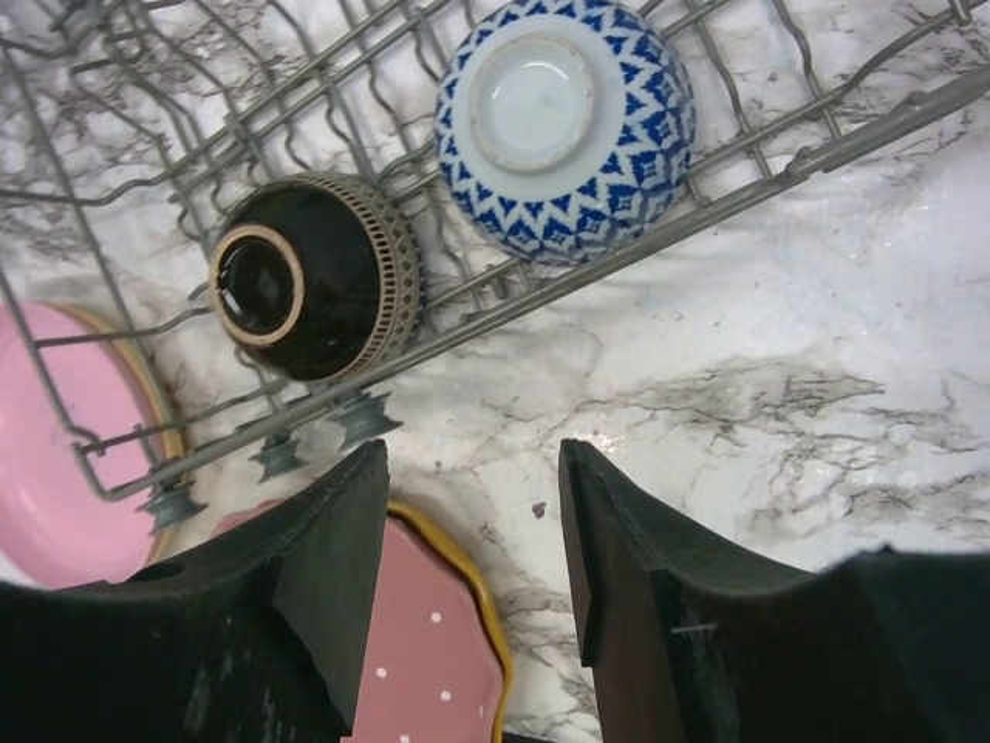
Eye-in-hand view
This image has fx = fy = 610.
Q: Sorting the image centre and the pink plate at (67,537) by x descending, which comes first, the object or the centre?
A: The centre
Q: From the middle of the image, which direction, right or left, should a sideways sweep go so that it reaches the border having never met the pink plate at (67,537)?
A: Right
